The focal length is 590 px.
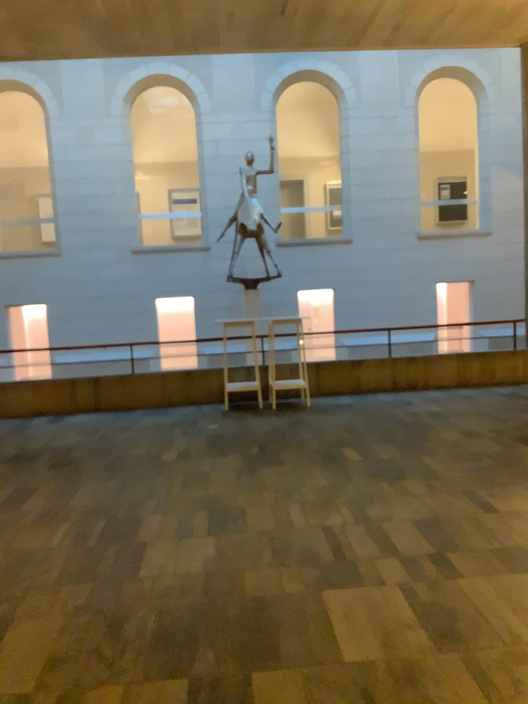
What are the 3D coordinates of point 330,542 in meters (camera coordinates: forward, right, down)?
(3.57, 0.41, 1.20)

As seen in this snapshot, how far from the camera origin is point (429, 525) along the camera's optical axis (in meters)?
3.74

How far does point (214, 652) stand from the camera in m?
2.55

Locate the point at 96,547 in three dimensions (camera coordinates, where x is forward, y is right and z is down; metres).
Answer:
(3.63, -1.03, 1.25)

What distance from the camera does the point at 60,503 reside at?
14.5 feet

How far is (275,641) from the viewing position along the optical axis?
261 cm

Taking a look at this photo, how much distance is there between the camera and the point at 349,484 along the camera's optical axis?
4551 mm

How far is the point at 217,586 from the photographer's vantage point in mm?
3094

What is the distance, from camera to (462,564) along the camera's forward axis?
3.23 m

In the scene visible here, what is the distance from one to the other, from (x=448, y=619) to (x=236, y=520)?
163 centimetres

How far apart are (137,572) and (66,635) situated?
2.02 feet

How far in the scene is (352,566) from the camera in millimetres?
3246

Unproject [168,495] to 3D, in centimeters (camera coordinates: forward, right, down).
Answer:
(449, -72, 115)

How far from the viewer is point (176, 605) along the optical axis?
2924mm
